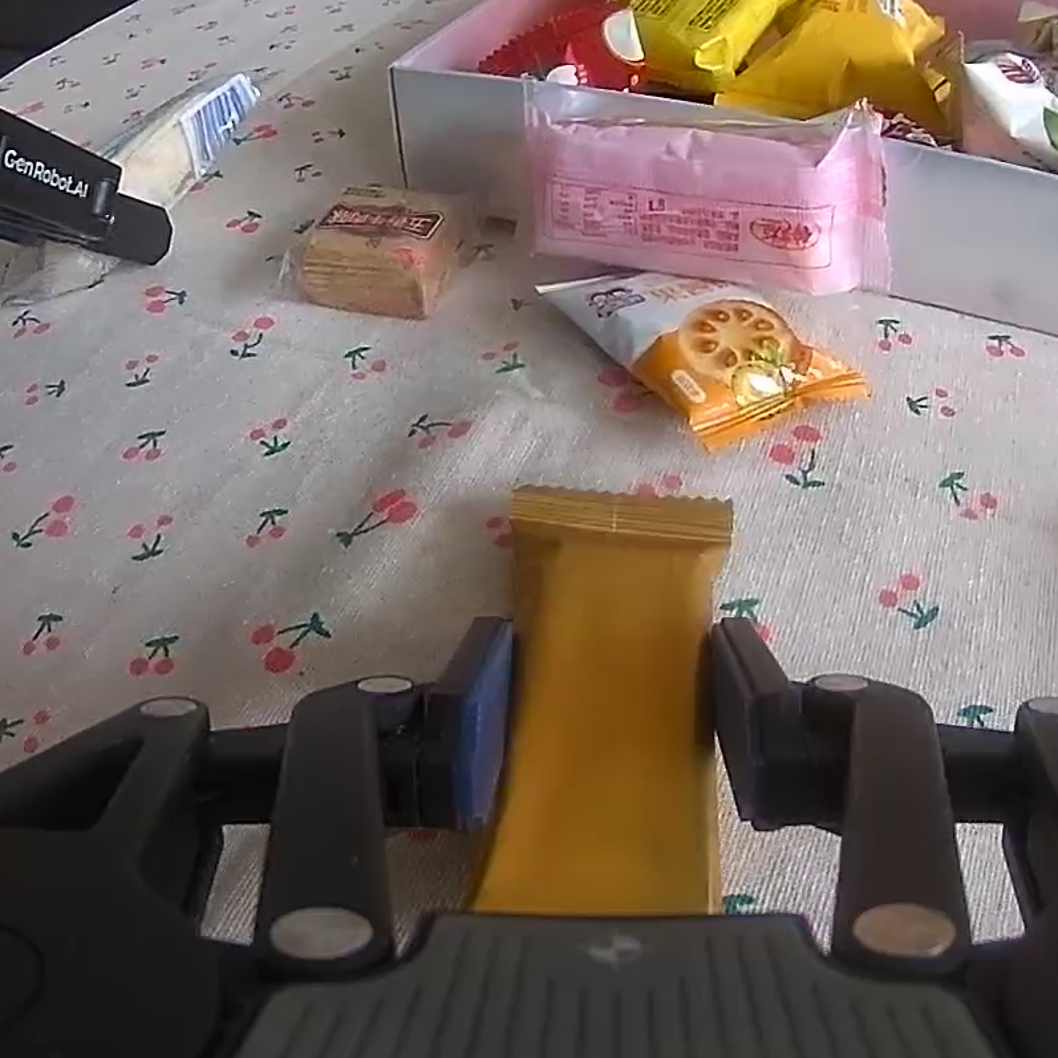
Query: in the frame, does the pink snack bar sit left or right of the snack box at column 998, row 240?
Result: Left.
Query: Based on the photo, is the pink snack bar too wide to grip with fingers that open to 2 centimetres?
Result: Yes.
